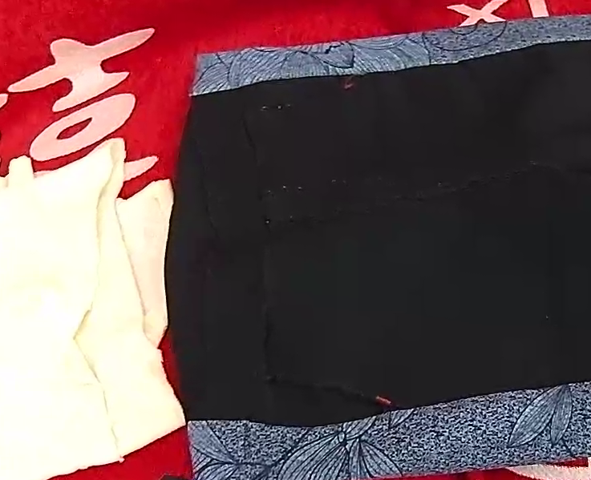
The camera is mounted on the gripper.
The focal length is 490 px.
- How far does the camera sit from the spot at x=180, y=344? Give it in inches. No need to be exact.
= 13
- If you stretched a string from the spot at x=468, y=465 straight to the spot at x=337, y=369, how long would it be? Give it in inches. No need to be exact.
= 4
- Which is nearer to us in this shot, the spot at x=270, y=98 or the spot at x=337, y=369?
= spot at x=337, y=369
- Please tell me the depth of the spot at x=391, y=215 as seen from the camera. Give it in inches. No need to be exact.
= 13
